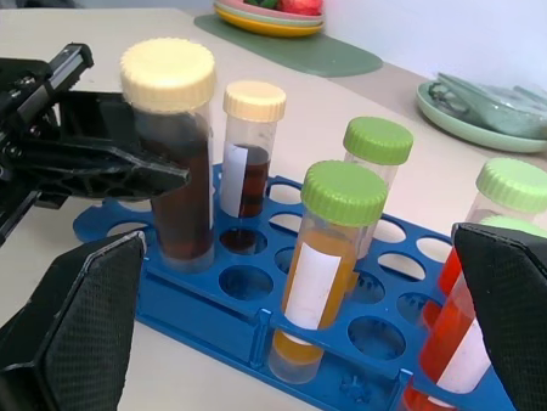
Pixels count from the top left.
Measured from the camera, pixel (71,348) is 2.6 in away.
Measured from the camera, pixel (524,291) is 3.1 in away.
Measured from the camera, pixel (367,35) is 32.6 in away.
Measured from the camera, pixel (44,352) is 2.4 in away.
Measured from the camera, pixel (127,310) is 3.6 in away.
